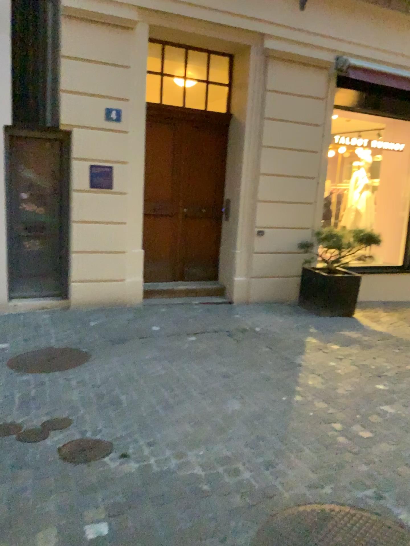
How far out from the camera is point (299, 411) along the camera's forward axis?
10.2ft

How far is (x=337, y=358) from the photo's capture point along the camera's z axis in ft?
14.3

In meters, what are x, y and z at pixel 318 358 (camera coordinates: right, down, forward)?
(1.08, 0.87, 4.33)

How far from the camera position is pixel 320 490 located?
2.18 m

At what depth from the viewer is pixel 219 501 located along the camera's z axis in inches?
82.0

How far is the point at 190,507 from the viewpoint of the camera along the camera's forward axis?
2033mm

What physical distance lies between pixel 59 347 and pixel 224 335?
1718mm

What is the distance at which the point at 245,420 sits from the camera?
2.93 metres

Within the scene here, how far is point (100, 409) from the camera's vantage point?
3.04 m

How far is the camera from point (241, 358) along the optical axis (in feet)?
13.8

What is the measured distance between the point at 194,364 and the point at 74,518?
212 cm

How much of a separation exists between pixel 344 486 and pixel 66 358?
2.65 meters

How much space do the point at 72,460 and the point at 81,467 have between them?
3.3 inches

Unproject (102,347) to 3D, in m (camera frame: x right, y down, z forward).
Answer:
(-0.98, 0.78, 4.39)

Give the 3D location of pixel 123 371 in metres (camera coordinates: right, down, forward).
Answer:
(-0.66, 0.86, 3.77)

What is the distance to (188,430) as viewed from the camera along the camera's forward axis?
2758 mm
